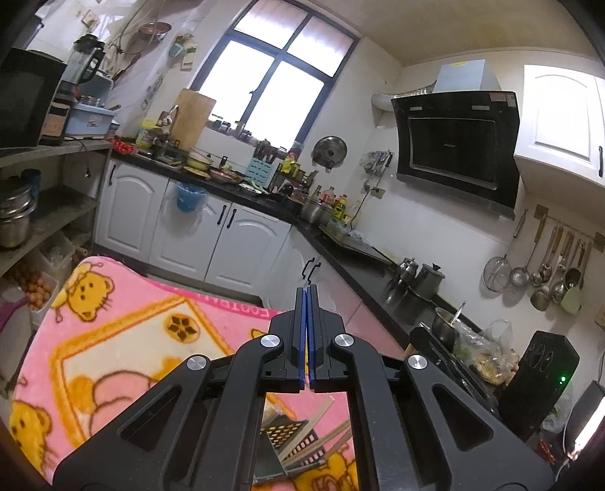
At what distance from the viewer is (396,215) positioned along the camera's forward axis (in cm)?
149.0

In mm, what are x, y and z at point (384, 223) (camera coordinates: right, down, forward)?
(579, -117, 1562)

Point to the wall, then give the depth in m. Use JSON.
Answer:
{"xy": [441, 236], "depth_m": 1.141}

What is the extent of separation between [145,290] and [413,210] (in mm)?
1458

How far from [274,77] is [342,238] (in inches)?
60.47

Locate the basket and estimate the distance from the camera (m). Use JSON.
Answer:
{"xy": [291, 438], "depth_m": 0.245}

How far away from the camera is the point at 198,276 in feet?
4.718

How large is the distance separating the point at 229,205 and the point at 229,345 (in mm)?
980

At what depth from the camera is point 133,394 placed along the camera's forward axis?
245 millimetres

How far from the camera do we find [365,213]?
177.7 cm

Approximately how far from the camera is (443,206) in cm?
117.8

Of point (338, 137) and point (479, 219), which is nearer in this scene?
point (479, 219)

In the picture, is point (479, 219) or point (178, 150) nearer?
point (479, 219)

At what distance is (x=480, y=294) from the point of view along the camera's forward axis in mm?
839

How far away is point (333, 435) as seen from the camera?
220 millimetres

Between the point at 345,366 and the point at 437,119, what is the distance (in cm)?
138.3

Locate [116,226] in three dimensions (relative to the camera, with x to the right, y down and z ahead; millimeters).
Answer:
(-1152, -88, 1111)

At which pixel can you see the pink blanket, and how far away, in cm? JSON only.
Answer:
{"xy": [125, 340], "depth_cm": 33.0}

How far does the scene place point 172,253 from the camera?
1319 mm

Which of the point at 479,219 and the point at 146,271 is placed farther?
the point at 146,271
